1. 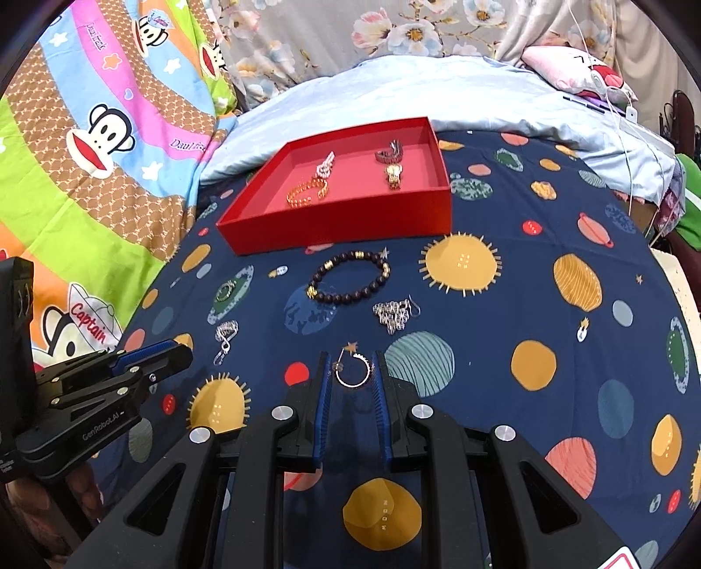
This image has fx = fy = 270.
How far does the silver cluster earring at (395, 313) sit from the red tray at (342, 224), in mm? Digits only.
99
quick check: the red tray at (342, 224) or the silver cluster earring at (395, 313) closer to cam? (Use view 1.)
silver cluster earring
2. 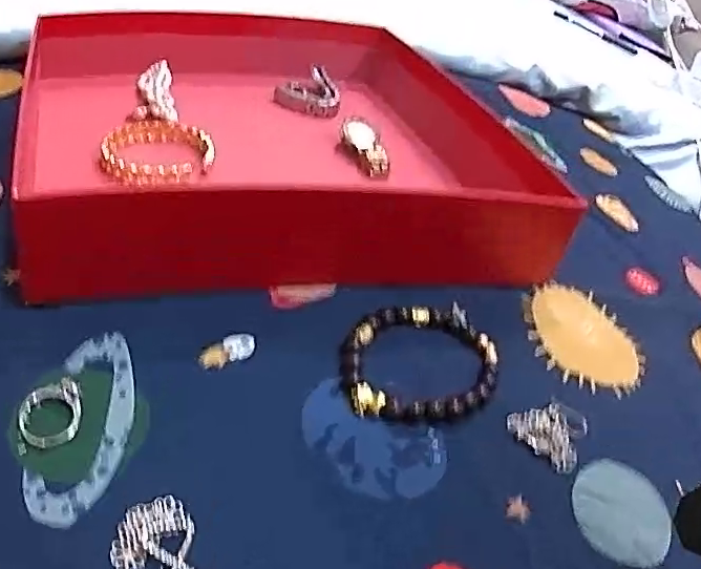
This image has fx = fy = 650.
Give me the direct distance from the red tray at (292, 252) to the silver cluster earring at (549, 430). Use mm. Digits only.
122
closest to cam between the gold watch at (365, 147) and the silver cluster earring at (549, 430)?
silver cluster earring
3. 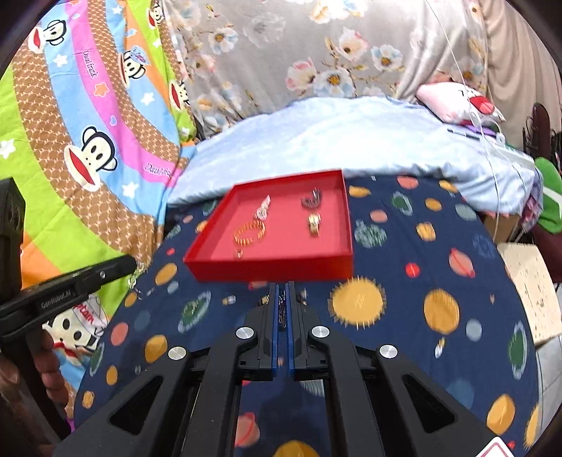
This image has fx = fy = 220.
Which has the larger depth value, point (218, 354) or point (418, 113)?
point (418, 113)
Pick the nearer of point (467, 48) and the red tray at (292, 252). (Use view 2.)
red tray at (292, 252)
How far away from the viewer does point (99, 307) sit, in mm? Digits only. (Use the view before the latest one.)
230
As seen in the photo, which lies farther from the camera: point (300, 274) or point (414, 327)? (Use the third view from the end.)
point (300, 274)
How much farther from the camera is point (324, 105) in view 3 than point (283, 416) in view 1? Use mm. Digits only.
891
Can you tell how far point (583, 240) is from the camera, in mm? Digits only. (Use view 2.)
375
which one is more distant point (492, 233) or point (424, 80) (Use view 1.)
point (424, 80)
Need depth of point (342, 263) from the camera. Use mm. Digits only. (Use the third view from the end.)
249
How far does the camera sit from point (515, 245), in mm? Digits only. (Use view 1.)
208
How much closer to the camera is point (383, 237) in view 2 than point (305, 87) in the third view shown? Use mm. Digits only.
710
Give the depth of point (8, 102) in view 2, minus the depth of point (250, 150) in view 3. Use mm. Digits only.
-330
